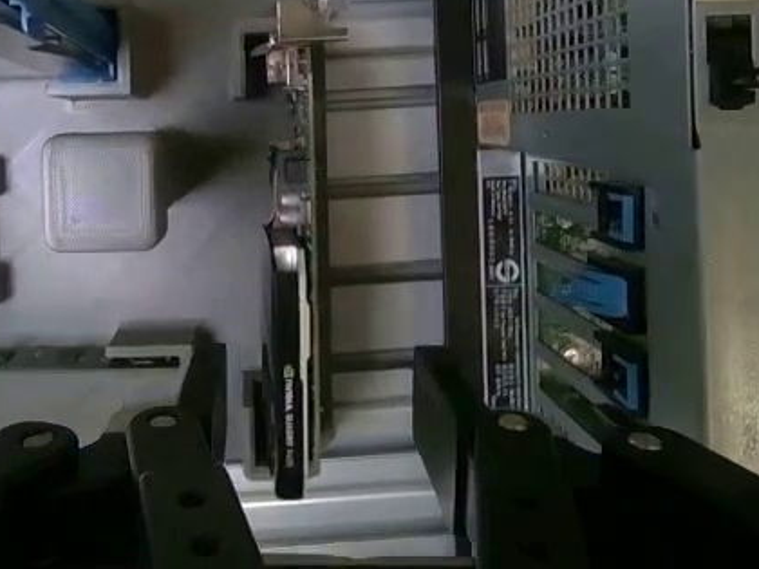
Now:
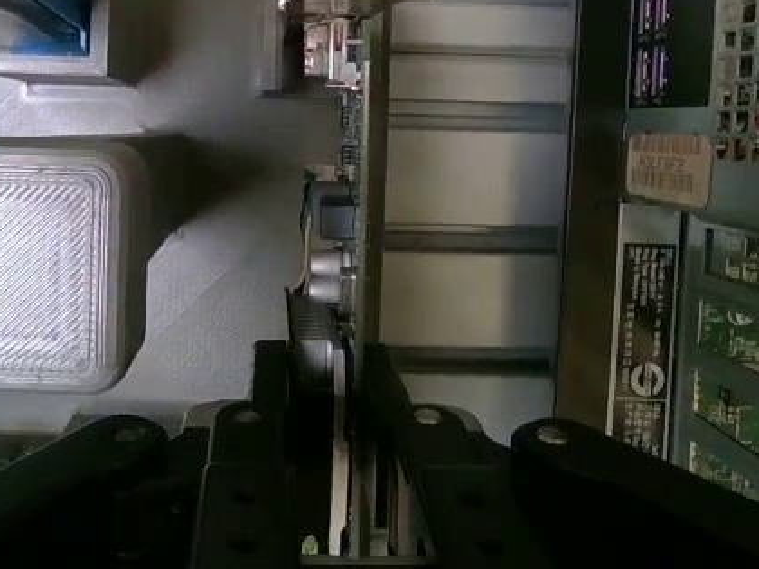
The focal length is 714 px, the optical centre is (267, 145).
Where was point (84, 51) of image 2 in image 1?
[112, 77]
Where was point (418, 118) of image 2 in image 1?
[345, 102]
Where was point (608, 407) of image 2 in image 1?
[481, 292]
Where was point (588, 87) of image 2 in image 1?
[449, 72]
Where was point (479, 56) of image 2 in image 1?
[379, 56]
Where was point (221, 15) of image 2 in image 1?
[198, 42]
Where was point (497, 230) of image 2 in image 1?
[401, 176]
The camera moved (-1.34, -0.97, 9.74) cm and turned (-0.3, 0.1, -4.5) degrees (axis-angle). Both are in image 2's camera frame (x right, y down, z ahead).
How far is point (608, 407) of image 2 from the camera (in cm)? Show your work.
In image 1: (481, 292)
Lens distortion: small
Without the rotation = (481, 292) rotated by (0.3, -0.1, 4.5) degrees = (467, 304)
Shift in x = 467 - 608 = -141 px
Pixels from centre = 467 - 267 = 200 px
Depth = (focal length * move right - pixels from centre * move ahead) / shift = (714 * (-1.34) - 200 * 9.74) / (-141) = (-956.76 - 1948) / (-141) = -2904.76 / (-141) = 20.6 cm
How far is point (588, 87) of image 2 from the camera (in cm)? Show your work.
In image 1: (449, 72)
Lens distortion: small
Without the rotation = (449, 72) rotated by (0.3, -0.1, 4.5) degrees = (453, 83)
Shift in x = 453 - 588 = -135 px
Pixels from centre = 453 - 267 = 186 px
Depth = (focal length * move right - pixels from centre * move ahead) / shift = (714 * (-1.34) - 186 * 9.74) / (-135) = (-956.76 - 1811.64) / (-135) = -2768.4 / (-135) = 20.5 cm
